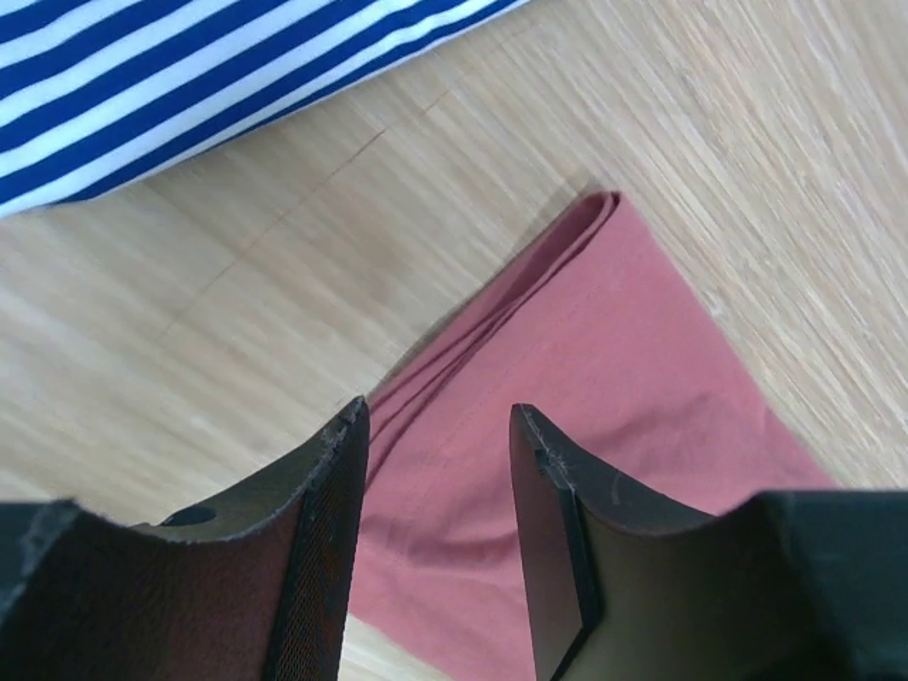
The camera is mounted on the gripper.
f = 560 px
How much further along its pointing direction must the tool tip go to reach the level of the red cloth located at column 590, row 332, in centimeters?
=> 6.6
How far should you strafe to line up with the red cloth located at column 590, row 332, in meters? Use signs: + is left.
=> -0.059
